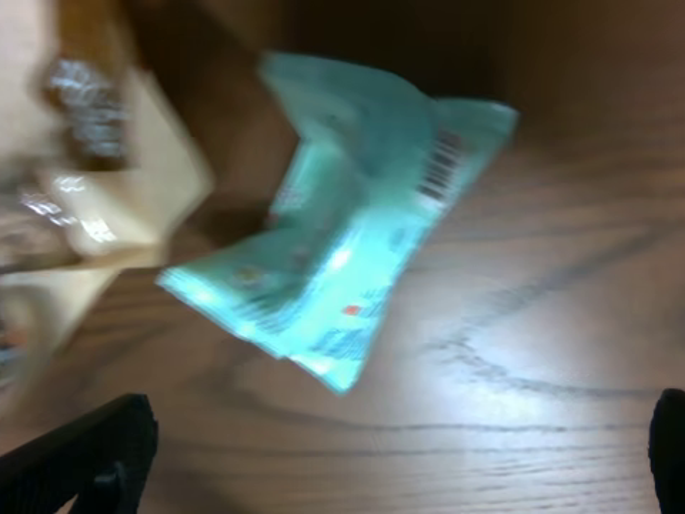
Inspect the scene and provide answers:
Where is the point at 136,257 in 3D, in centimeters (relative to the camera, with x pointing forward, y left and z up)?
(16.6, 7.2, 0.0)

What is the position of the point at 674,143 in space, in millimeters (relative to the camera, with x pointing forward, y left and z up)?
(161, -122, 42)

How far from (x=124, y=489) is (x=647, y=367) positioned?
7.57 inches

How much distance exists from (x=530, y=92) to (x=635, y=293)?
0.295 feet

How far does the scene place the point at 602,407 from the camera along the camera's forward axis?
19.2 cm

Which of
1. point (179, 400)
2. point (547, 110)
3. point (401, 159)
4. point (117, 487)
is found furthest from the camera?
point (179, 400)

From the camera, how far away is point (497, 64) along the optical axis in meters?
0.166

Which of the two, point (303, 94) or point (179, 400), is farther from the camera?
point (179, 400)

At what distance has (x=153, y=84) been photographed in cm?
19.2

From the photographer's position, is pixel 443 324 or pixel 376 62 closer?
pixel 376 62

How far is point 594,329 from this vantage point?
7.23 inches

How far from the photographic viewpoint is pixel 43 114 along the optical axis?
0.199 meters

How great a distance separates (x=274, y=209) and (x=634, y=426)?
17.9cm

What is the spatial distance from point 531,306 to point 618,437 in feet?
0.240

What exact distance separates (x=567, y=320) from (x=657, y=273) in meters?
0.039

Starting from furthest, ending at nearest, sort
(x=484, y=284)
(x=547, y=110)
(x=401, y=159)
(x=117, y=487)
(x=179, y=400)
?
(x=179, y=400)
(x=484, y=284)
(x=547, y=110)
(x=401, y=159)
(x=117, y=487)

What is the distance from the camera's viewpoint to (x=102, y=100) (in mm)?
179

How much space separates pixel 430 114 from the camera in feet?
0.475

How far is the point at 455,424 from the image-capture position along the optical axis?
206 millimetres

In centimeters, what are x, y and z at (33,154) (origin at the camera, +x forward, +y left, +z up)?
(20.6, 13.2, 4.4)

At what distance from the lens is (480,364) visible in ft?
0.646

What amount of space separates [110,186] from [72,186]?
0.015 metres
